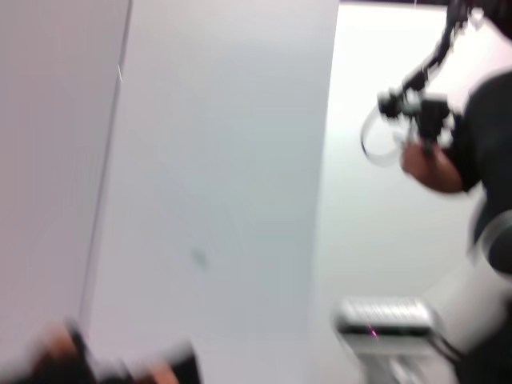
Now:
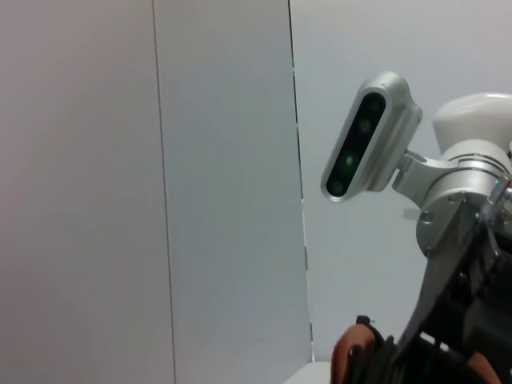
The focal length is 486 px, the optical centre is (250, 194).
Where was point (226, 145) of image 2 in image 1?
[16, 135]
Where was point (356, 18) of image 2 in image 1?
[189, 59]
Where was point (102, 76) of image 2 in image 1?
out of view
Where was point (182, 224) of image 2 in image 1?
out of view
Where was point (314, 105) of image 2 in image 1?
[132, 127]
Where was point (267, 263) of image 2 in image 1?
[34, 274]
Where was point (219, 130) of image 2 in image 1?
[11, 116]
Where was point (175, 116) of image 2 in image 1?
out of view
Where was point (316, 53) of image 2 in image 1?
[145, 79]
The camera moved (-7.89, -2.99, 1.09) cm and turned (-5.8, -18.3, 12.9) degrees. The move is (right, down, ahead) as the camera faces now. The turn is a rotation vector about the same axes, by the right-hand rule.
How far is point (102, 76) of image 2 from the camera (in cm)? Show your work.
Match in image 1: out of view, so can't triangulate
Estimated depth ≈ 53.9 cm
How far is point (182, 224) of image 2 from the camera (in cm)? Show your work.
Match in image 1: out of view, so can't triangulate
Estimated depth ≈ 63.3 cm
